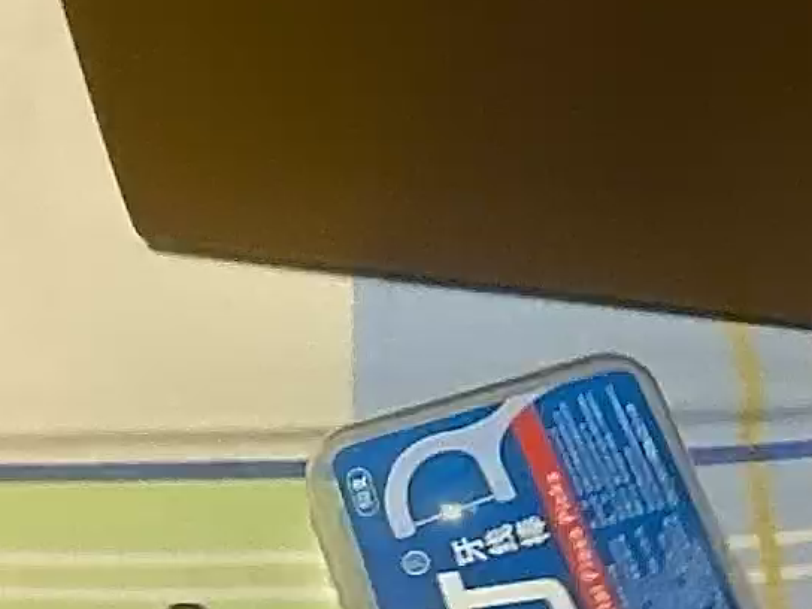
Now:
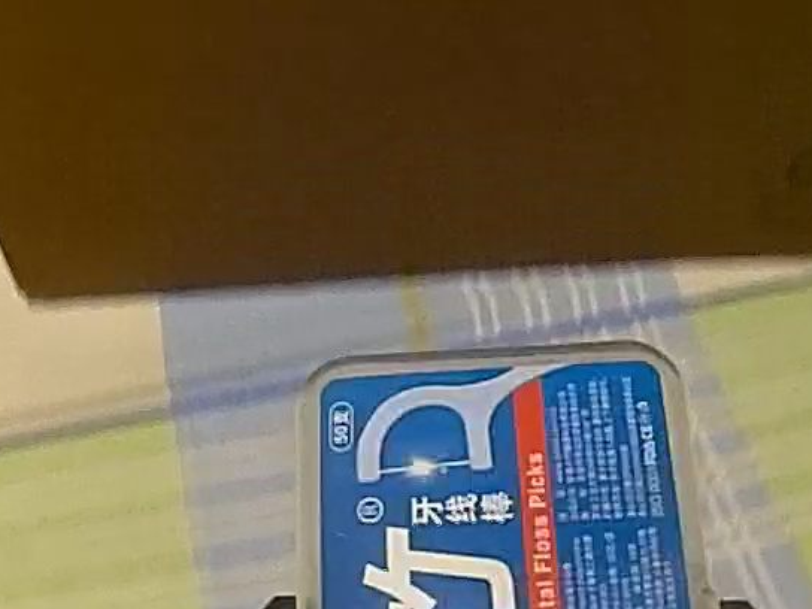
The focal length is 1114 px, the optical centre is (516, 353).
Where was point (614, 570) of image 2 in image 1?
moved
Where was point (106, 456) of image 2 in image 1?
[234, 527]
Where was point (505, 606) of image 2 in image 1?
moved
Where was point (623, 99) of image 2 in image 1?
out of view
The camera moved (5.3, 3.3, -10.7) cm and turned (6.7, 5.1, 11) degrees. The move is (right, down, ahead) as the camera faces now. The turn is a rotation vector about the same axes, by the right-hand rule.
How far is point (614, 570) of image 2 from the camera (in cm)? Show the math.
Same point in image 1: it moved, so can't triangulate
Depth by eye ≈ 13.7 cm
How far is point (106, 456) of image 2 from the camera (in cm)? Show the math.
Same point in image 1: (234, 527)
Lens distortion: too large to triangulate
Depth by eye ≈ 27.8 cm
